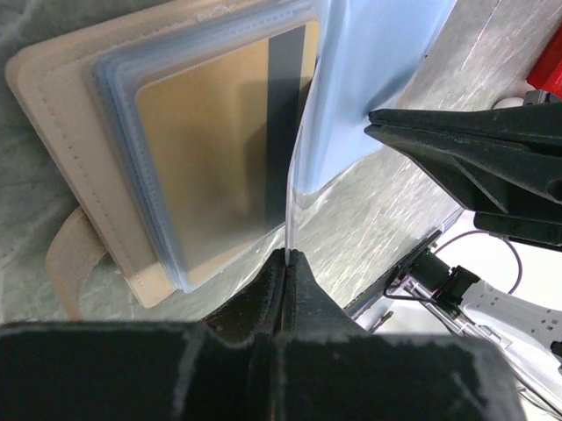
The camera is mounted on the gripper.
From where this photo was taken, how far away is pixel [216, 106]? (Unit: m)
0.098 metres
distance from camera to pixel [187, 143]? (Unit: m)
0.099 metres
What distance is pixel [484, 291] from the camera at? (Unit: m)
0.603 metres
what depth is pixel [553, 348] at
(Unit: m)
0.437 metres
